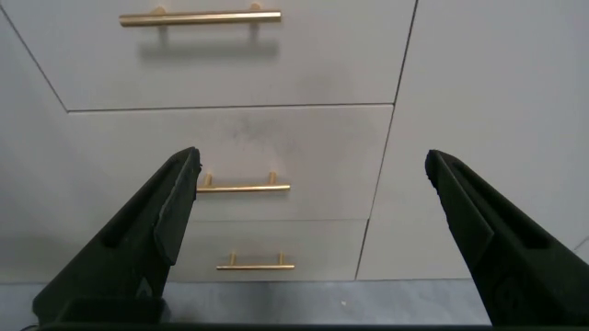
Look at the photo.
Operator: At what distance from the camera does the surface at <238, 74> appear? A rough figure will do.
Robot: I'd estimate 31 centimetres.
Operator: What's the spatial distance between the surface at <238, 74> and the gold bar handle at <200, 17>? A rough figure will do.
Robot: About 7 centimetres apart.
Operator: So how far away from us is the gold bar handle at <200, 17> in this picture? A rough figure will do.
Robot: 26 centimetres.
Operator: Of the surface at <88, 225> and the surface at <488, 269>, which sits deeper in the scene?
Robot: I'd go with the surface at <88, 225>.
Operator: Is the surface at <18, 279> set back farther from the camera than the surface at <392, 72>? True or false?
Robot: true
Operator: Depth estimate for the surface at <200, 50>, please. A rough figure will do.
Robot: Maybe 29 centimetres.
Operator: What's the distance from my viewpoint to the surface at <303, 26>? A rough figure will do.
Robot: The camera is 28 centimetres from the surface at <303, 26>.
